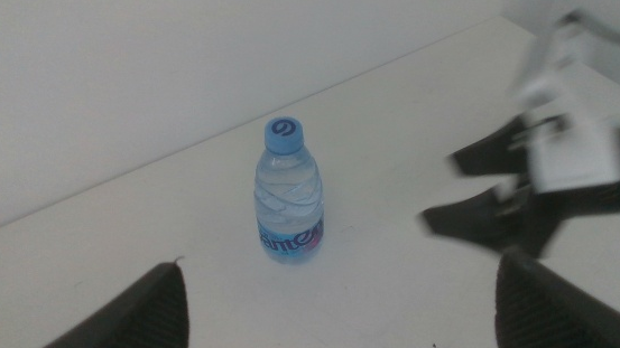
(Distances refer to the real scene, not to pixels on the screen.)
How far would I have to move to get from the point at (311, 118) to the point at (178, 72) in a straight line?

In the real scene, the point at (311, 118) and the point at (178, 72) are separated by 193 millimetres, point to point.

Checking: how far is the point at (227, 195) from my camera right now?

In camera coordinates, the point at (227, 195) has a depth of 619 millimetres.

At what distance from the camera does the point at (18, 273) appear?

The scene depth at the point at (18, 273) is 543 millimetres.

